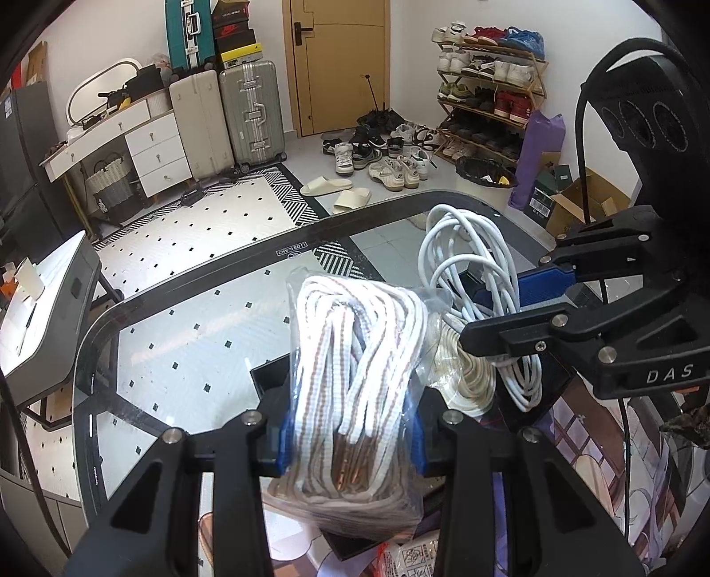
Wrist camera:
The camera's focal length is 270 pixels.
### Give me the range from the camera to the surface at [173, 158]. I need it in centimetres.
~124 cm

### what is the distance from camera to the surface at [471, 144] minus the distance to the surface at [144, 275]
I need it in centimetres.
~48 cm

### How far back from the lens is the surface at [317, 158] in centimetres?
~161 cm

